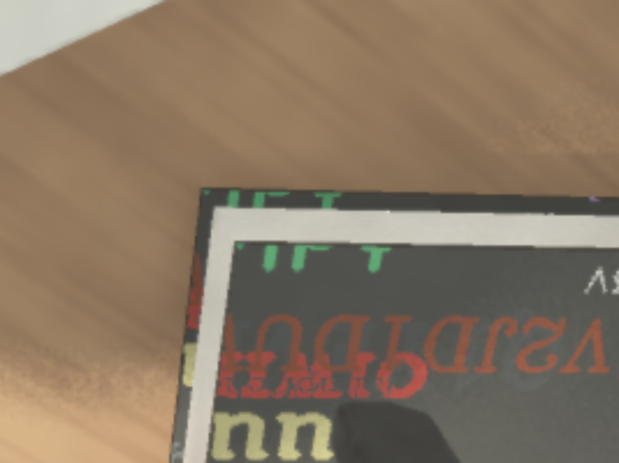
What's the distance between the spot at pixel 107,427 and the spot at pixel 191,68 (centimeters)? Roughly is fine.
5 cm

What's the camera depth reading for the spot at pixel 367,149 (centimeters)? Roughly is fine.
13 cm

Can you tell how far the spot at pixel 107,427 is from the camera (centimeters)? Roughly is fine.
13 cm

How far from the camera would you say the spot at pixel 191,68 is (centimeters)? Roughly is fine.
12 cm

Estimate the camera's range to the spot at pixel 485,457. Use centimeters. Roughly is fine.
13 cm

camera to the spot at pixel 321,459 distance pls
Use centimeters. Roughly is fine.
12 cm

